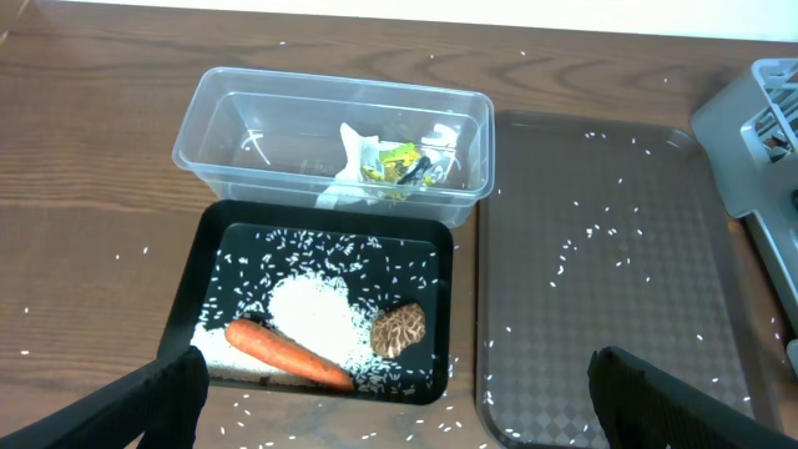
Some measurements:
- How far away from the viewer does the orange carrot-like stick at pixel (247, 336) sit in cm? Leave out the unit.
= 39.1
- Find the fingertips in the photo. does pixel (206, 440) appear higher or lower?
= lower
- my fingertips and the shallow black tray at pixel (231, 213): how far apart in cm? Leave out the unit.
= 40.9
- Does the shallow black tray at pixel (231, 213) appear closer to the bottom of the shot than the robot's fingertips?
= no
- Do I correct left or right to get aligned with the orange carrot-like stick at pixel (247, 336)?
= left
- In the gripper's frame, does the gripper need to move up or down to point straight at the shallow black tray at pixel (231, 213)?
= down
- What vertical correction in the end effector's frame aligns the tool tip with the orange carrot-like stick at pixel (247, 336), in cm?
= down: 19.6
